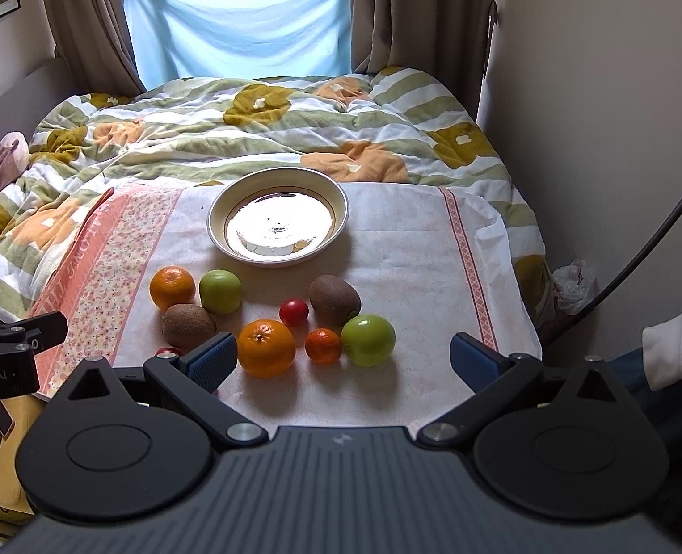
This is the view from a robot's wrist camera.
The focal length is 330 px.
Question: depth of the surface at 516,226
Give it in centimeters.
Answer: Approx. 69.5 cm

Question: The surface at 516,226 and the surface at 393,172: distance? Give it in centimeters.
Answer: Approx. 34.8 cm

Question: Distance from the surface at 594,388 to the surface at 532,186? Give it in centimeters.
Answer: Approx. 117.3 cm

Question: Please determine how far apart the surface at 175,49 and the surface at 193,5 are. Give it in centimeters.
Answer: Approx. 26.3 cm

